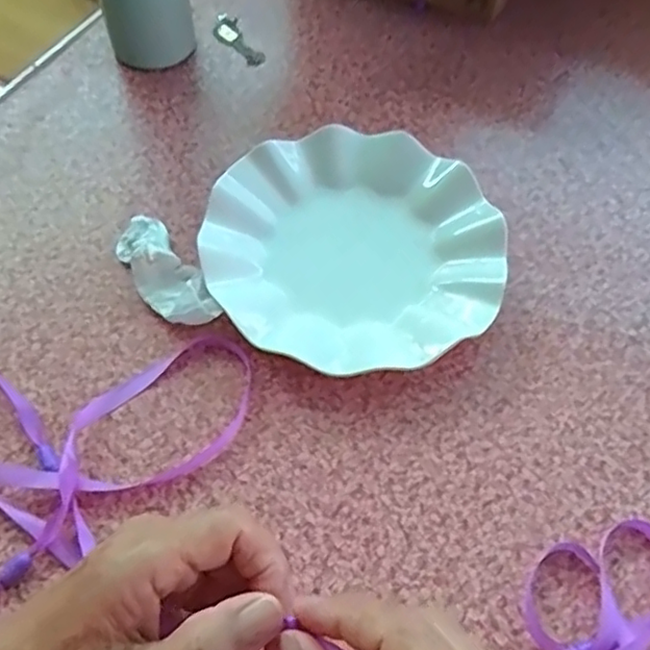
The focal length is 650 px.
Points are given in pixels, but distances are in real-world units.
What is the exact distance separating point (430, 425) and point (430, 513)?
4.9 cm

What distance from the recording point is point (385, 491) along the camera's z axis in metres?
0.34

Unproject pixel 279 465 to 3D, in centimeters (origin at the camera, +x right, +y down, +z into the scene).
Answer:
(-2.4, 7.5, 34.7)

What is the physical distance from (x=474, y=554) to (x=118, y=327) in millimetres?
236

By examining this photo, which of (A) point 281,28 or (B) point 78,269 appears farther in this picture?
(A) point 281,28

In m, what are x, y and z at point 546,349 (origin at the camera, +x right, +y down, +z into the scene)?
(0.132, 0.015, 0.388)

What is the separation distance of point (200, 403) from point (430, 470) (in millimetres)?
132

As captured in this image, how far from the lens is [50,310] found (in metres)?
0.39

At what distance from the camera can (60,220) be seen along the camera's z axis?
427 millimetres

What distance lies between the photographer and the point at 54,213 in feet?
1.41

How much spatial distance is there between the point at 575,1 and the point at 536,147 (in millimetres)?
184

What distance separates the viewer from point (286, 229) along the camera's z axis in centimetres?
42.2

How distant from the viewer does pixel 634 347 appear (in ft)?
1.28

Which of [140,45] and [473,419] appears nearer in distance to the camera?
[473,419]

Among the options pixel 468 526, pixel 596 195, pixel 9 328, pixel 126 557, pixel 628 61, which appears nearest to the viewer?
pixel 126 557

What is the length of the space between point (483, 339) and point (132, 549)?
0.777 feet

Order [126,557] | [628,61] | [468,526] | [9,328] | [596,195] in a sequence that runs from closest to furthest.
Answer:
[126,557], [468,526], [9,328], [596,195], [628,61]

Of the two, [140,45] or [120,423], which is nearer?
[120,423]

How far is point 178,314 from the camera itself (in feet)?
1.24

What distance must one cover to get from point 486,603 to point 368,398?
0.12m

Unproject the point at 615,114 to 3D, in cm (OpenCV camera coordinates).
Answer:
(22.3, -16.2, 49.6)

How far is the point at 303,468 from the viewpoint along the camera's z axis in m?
0.35

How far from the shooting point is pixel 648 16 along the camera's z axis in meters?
0.56
